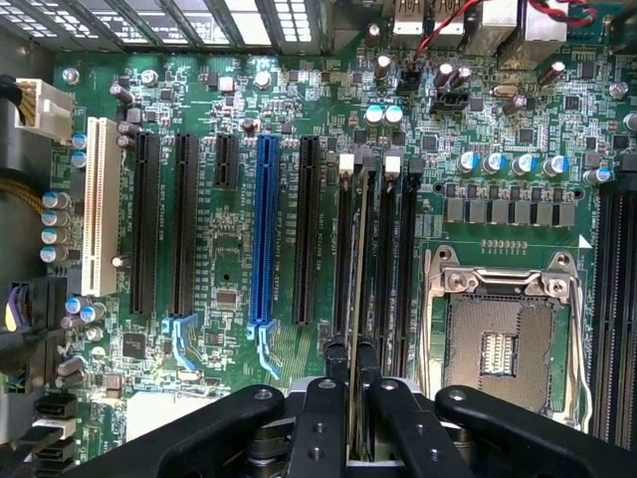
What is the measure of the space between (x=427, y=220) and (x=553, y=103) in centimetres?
8.3

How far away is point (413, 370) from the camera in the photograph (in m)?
0.190

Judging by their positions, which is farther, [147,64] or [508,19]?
[147,64]

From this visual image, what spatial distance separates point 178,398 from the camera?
0.197 meters

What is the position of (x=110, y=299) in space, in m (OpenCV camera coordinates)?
(-0.107, 0.029, 0.201)

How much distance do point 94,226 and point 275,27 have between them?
0.409 ft

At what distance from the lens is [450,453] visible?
0.244 ft

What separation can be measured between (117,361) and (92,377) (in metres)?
0.017

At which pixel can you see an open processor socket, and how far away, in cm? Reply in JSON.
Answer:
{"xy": [498, 344], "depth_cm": 18.8}

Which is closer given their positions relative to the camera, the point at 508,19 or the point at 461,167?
the point at 508,19

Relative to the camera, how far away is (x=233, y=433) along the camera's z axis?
0.090m

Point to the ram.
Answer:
(358,289)

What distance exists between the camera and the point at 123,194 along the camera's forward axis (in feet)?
0.651

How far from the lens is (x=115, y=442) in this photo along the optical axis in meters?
0.203

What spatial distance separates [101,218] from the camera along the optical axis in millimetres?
187

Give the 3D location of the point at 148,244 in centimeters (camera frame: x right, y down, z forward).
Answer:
(-8.4, 0.0, 19.4)

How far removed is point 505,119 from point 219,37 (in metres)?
0.142

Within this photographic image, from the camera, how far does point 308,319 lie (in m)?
0.189

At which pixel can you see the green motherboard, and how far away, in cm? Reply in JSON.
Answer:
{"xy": [230, 300], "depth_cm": 19.8}
